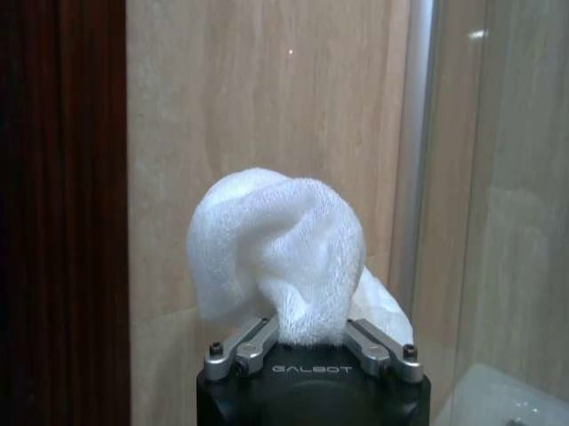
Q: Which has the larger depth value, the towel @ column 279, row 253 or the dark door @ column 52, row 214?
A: The dark door, I'd say.
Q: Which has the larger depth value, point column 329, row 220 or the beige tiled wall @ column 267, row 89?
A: The beige tiled wall @ column 267, row 89, I'd say.
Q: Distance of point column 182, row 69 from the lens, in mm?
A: Around 286 millimetres.
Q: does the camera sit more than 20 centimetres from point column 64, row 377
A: Yes.
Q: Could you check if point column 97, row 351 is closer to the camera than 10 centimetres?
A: No.
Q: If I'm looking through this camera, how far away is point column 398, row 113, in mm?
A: That's 570 millimetres.
